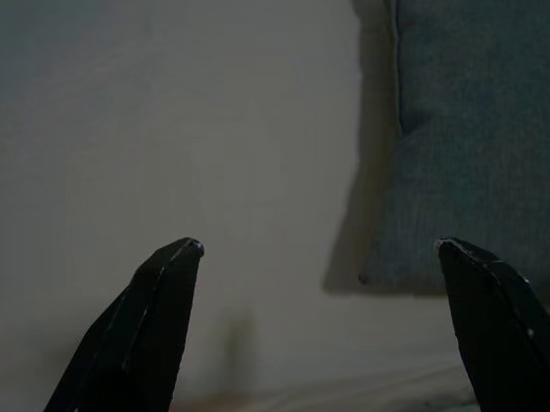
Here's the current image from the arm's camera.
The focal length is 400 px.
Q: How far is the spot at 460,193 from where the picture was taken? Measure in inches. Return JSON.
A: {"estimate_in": 10.0}
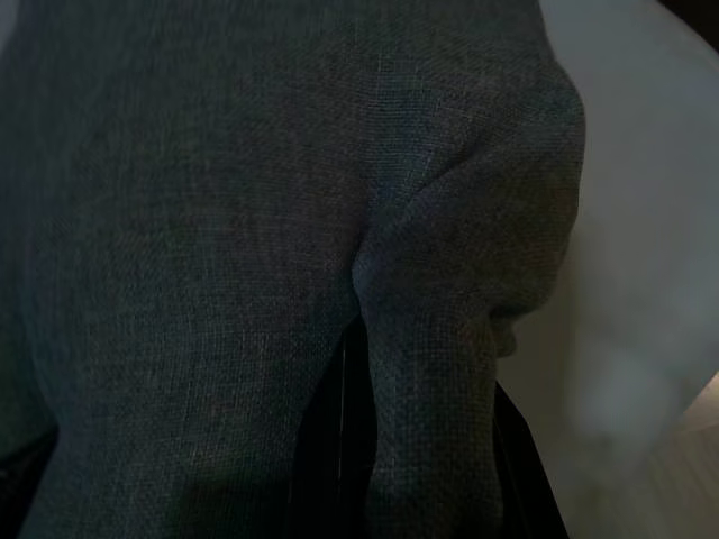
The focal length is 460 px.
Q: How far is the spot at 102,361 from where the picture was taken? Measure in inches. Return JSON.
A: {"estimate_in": 3.8}
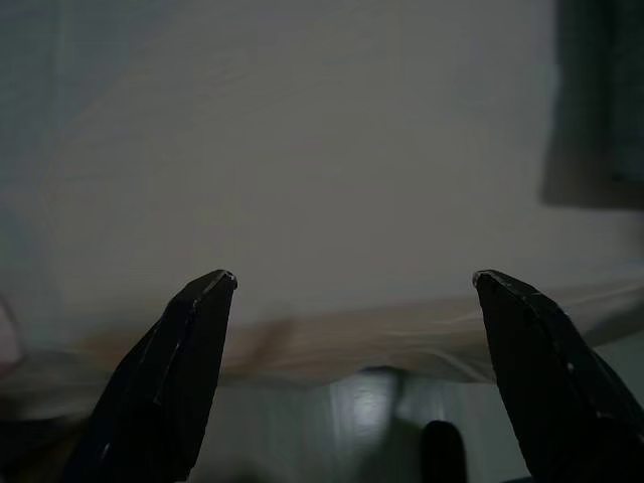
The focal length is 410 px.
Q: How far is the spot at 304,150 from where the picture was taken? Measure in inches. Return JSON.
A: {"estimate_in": 12.0}
